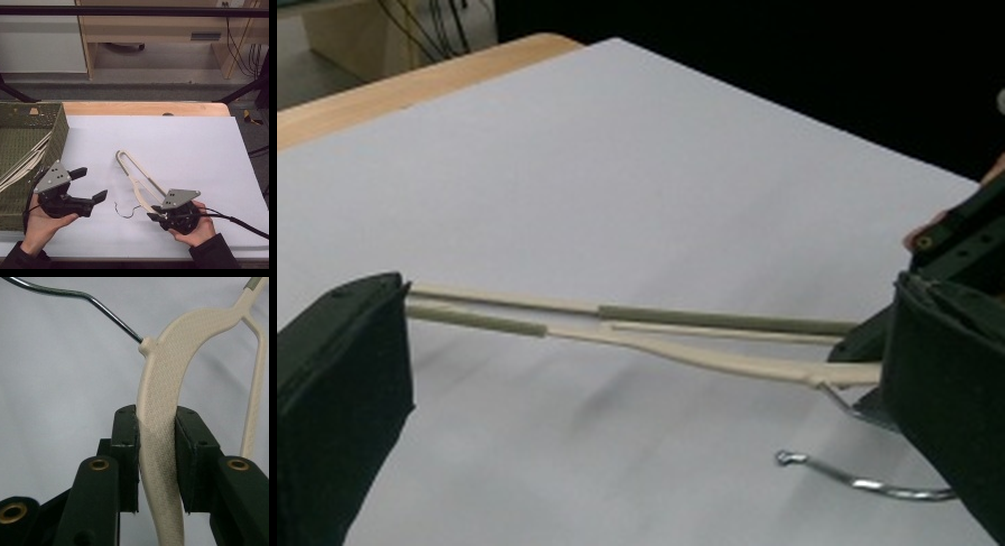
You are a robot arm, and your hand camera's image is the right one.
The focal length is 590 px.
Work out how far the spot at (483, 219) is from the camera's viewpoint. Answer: From the viewpoint of this photo, the spot at (483, 219) is 38.1 cm away.
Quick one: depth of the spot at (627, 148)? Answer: The estimated depth of the spot at (627, 148) from the camera is 47.5 cm.
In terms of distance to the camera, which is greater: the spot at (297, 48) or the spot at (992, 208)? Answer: Of the spot at (297, 48) and the spot at (992, 208), the more remote from the camera is the spot at (297, 48).
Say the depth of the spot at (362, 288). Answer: The picture puts the spot at (362, 288) at a depth of 8.7 cm.
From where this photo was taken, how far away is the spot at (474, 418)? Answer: The spot at (474, 418) lies at roughly 27.0 cm from the camera.
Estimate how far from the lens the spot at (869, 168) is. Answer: From where the picture was taken, the spot at (869, 168) is about 50.5 cm away.
